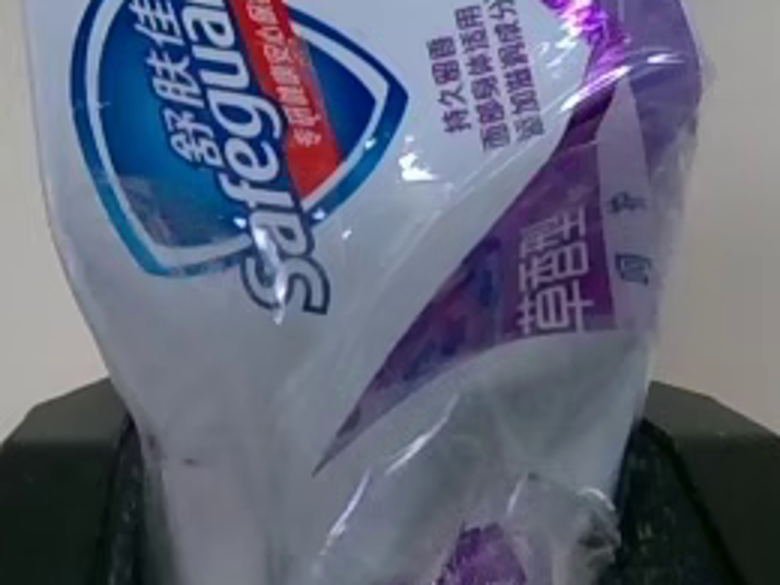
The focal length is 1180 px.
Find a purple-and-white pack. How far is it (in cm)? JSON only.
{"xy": [364, 43], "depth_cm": 9.1}
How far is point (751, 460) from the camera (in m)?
0.077
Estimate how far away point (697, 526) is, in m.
0.072
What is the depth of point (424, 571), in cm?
8.5
